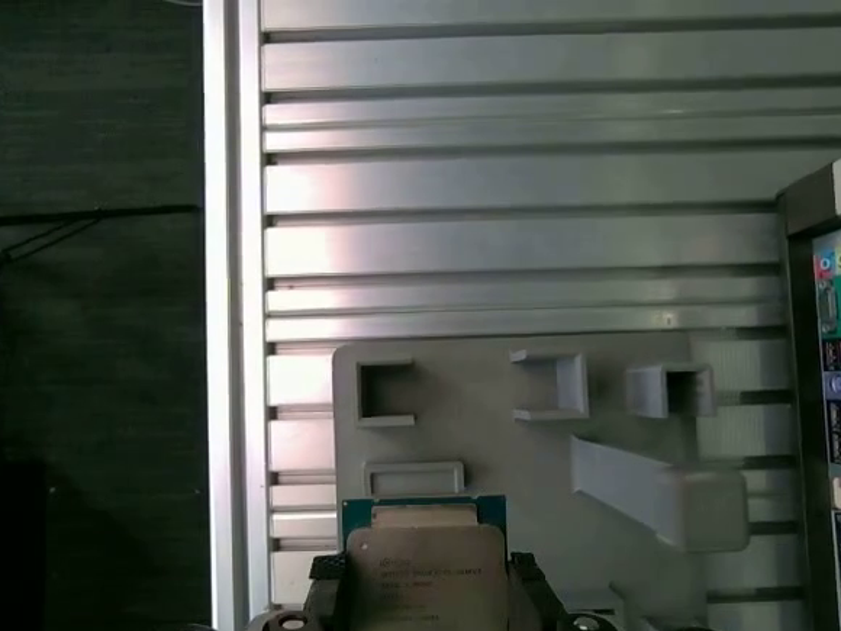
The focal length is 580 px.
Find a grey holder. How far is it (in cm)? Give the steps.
Position in the image: (663, 390)
Edges: (627, 392), (714, 387)
Size in pixels = sqrt((714 - 627)^2 + (392 - 387)^2) = 87 px
Physical size ≈ 4.7 cm
Distance from the camera = focal length * physical size / size in pixels = 580 * 4.7 / 87 = 31.3 cm
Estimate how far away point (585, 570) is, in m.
0.340
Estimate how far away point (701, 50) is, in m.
0.362
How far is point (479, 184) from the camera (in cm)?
35.8
